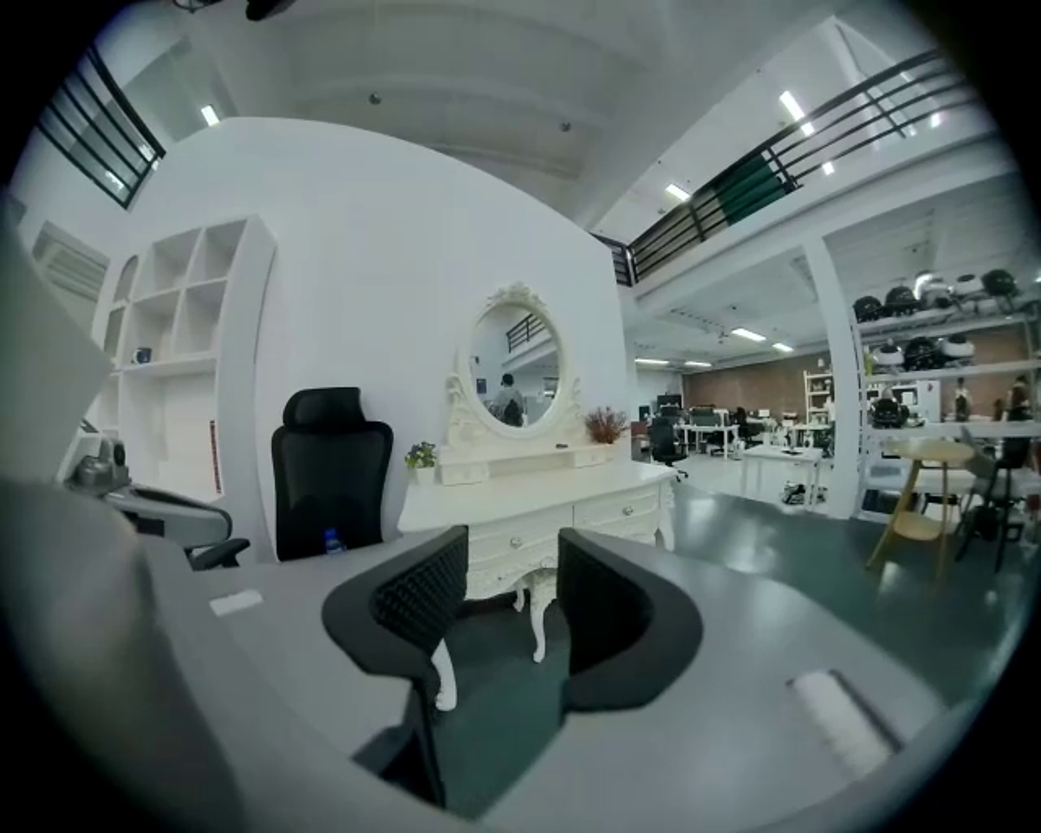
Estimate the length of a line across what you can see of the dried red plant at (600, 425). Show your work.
Actual span ≈ 19.9 cm
Edge pixels: (586, 425), (627, 425)
Span in the image = 627 − 586 = 41 px
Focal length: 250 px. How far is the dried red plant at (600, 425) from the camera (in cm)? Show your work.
Depth = focal length × actual span / span in the image = 250 × 19.9 / 41 = 121.3 cm
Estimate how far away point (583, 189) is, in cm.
349.6
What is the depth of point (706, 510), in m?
2.152
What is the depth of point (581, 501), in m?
0.711
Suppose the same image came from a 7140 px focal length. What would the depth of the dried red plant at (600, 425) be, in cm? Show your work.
Depth = focal length × actual span / span in the image = 7140 × 19.9 / 41 = 3465.5 cm
